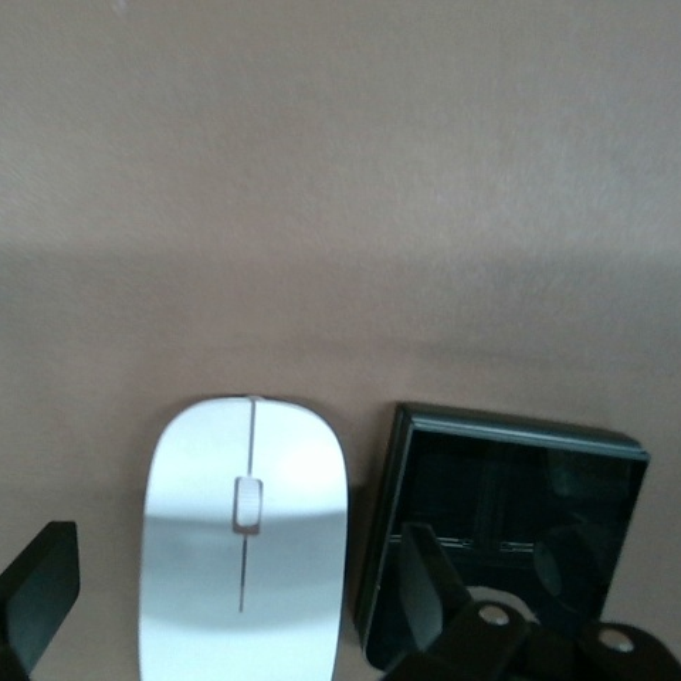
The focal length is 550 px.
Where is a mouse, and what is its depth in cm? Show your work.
Pixel: (246, 504)
Edge pixels: (144, 538), (345, 538)
Apparent size = 345 - 144 = 201 px
Physical size ≈ 5.6 cm
Depth = focal length * physical size / apparent size = 550 * 5.6 / 201 = 15.3 cm
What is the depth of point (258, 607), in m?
0.153
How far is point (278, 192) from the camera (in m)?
0.154
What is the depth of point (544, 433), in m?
0.157
